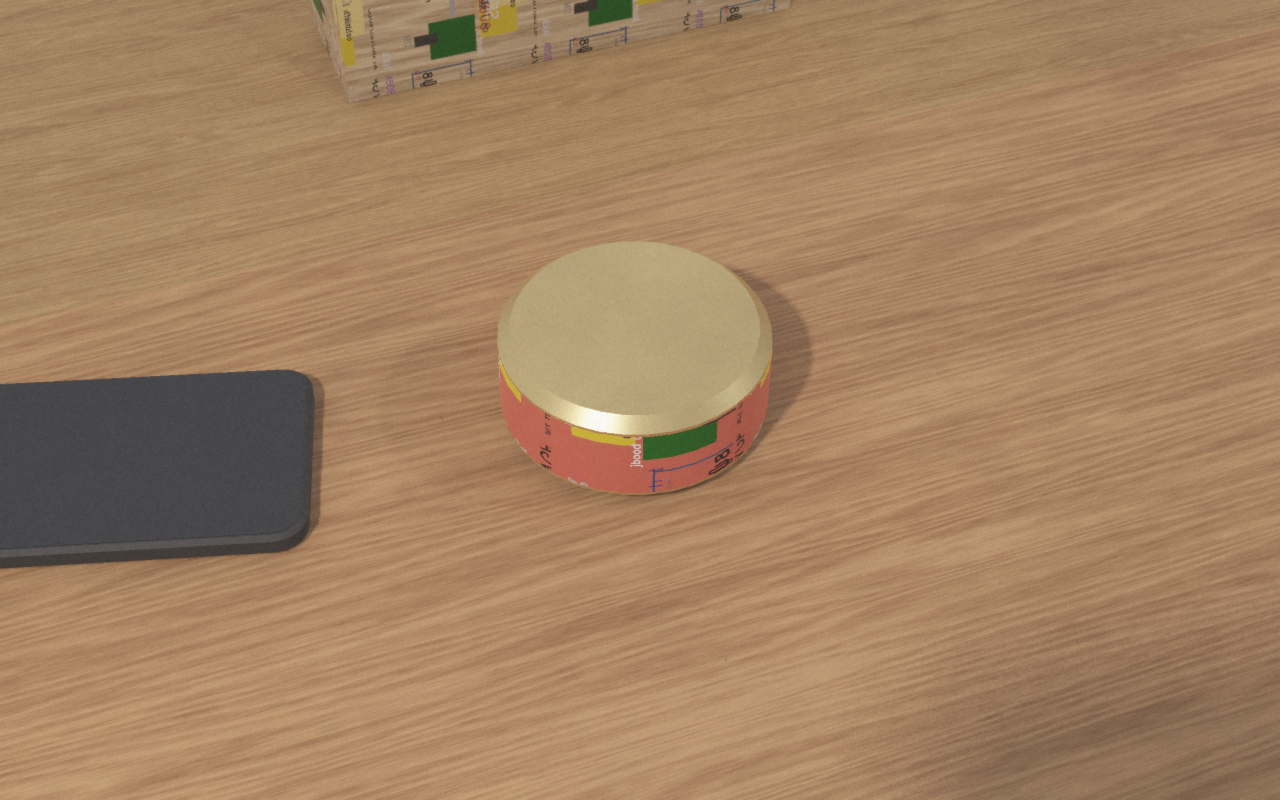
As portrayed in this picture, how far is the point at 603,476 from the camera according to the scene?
1.927 feet

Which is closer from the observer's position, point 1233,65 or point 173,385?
point 173,385

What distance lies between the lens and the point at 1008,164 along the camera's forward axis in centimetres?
71.0

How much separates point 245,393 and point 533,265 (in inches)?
4.43

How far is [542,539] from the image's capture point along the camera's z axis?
58.5 cm

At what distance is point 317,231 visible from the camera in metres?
1.742

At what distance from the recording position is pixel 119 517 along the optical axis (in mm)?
578

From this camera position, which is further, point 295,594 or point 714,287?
point 714,287

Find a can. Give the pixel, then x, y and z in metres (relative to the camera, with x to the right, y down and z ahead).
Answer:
(634,367), at (-0.002, -0.010, 0.586)

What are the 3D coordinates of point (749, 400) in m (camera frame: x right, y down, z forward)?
(0.033, 0.000, 0.588)

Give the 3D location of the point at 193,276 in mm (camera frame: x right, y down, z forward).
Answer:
(-389, -108, 1699)

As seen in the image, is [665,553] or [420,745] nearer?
[420,745]

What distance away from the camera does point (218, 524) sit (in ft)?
1.892

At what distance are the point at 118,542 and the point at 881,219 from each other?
285 millimetres

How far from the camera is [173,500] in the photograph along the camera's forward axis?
1.913 feet

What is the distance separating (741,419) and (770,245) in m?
0.107

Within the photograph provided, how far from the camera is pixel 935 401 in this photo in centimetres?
62.6

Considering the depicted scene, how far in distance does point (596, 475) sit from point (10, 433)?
0.597 ft
